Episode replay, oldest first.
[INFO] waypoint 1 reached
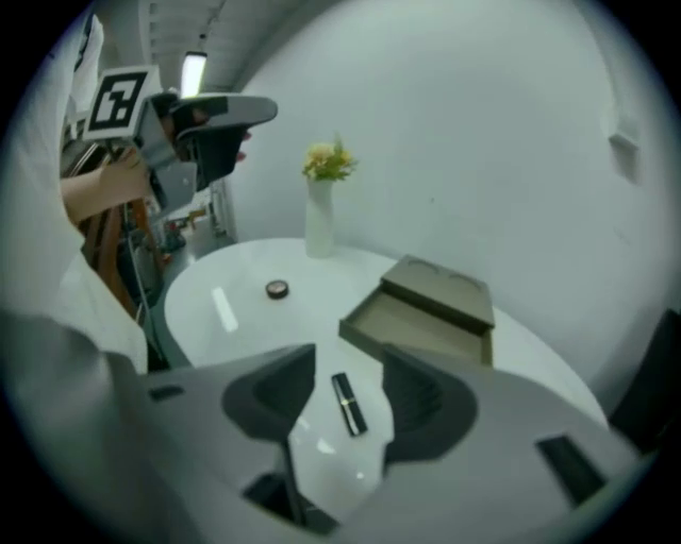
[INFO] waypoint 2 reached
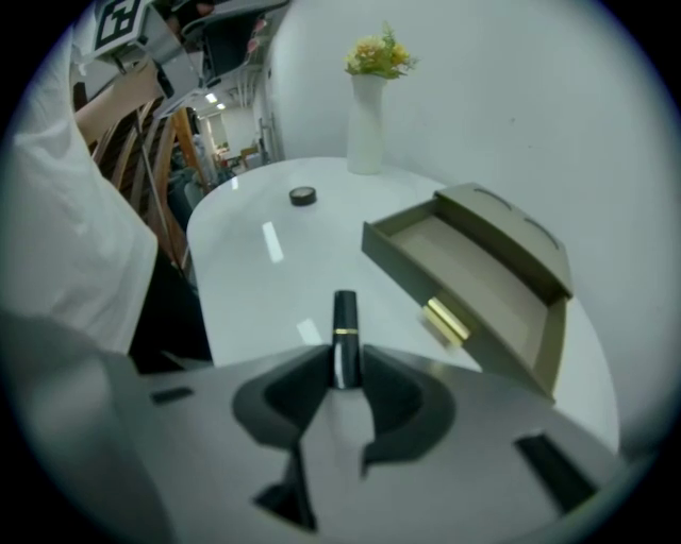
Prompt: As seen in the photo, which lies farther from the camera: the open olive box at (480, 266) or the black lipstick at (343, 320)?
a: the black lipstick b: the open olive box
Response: b: the open olive box

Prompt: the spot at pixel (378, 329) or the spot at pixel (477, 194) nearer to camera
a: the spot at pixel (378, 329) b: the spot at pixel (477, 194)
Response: a: the spot at pixel (378, 329)

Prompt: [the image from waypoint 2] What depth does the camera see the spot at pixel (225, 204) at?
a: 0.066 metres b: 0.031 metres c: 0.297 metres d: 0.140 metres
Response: c: 0.297 metres

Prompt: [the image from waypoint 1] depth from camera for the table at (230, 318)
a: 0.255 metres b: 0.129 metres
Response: a: 0.255 metres

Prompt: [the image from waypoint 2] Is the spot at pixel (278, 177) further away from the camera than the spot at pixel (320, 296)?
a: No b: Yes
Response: b: Yes

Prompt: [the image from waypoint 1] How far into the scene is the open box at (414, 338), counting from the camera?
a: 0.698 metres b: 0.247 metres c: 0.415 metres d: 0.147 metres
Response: b: 0.247 metres

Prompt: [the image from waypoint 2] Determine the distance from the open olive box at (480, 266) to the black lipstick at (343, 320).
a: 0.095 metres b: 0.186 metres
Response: b: 0.186 metres

